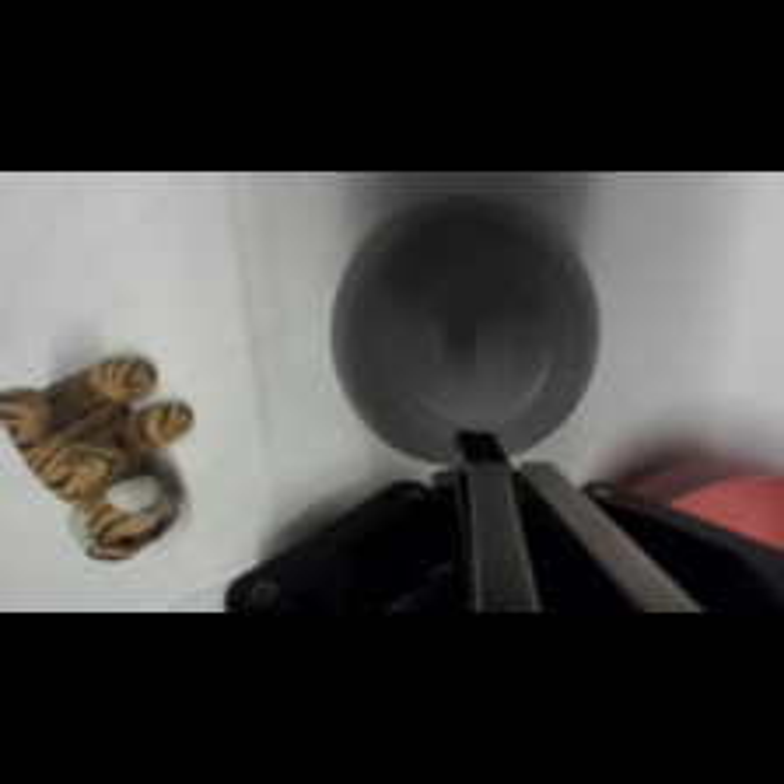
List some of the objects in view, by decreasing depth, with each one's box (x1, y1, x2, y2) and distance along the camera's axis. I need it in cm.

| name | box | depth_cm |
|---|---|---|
| red bowl | [634, 462, 784, 550] | 30.1 |
| tiger plush toy | [0, 357, 192, 560] | 27.0 |

